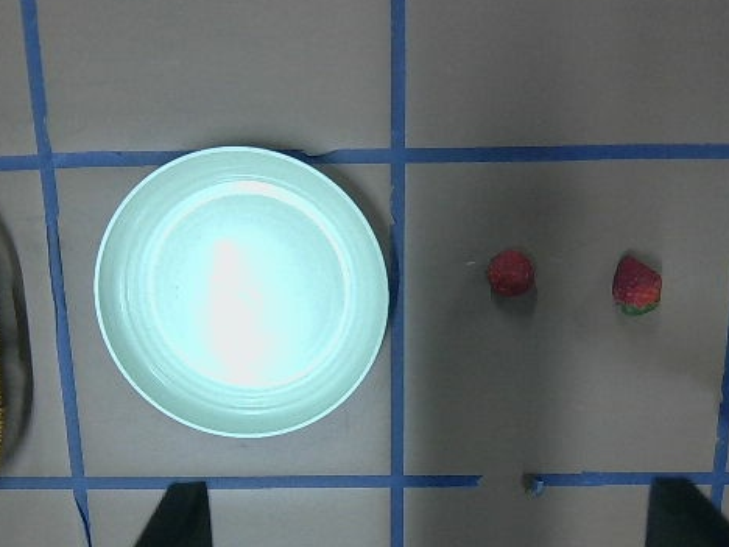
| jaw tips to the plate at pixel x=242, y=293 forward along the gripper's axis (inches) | 13.6 |
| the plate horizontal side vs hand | left |
